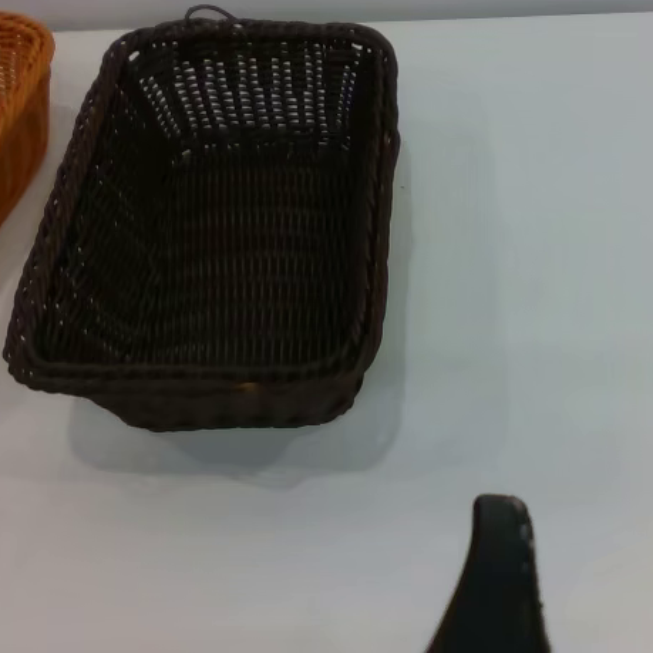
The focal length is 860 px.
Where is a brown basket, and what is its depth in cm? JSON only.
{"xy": [204, 282], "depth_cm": 54.6}
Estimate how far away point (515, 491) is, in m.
0.456
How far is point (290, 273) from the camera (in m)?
0.548
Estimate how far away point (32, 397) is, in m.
0.493
